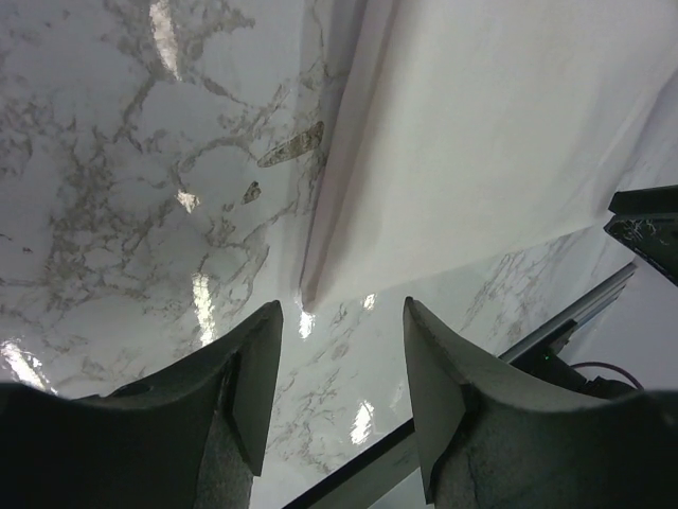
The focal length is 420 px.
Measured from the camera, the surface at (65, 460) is 4.0 cm away.
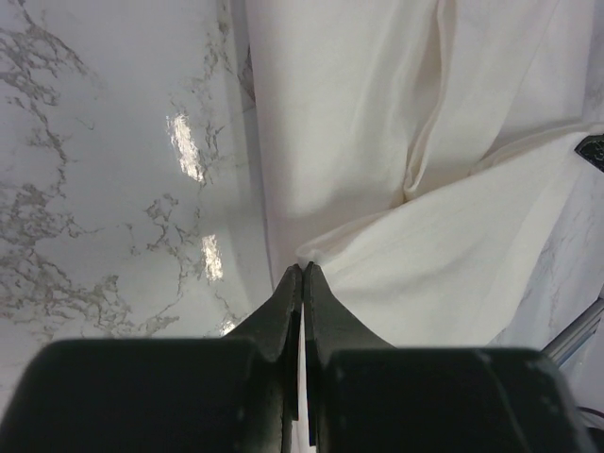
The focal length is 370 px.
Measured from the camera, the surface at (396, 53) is 16.3 cm away.
